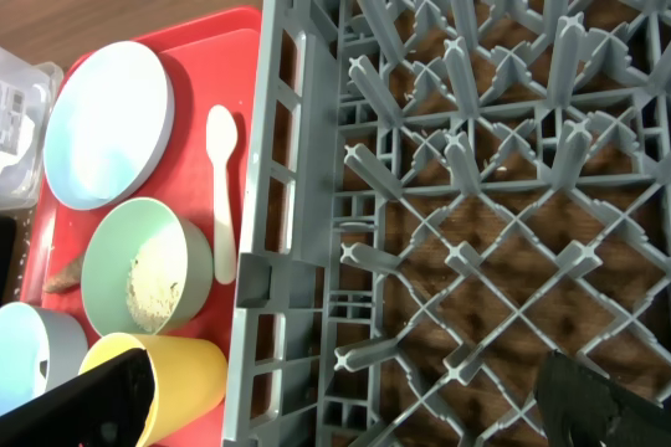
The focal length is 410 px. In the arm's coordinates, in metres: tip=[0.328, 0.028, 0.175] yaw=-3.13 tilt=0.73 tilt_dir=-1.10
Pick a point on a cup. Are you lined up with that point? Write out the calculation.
Cup: at (180, 373)
Where the gripper would land if lowered vertically: (448, 333)
Gap right in the picture: about -0.168 m
Gap up in the picture: about -0.029 m
Picture right, in the arm's axes = (cos(yaw), sin(yaw)) = (cos(-3.13), sin(-3.13)) = (-1.000, -0.012)
Picture up, in the arm's axes = (-sin(yaw), cos(yaw)) = (0.012, -1.000)
Move = gap right * picture right + gap up * picture up = -0.168 * (-1.000, -0.012) + (-0.029) * (0.012, -1.000) = (0.168, 0.031) m
Goal = tip + move = (0.328, 0.028) + (0.168, 0.031) = (0.496, 0.059) m
Length of the move = sqrt(0.168^2 + 0.031^2) = 0.171 m
Lined up (within 0.02 m)? 0.171 >= 0.02, so no
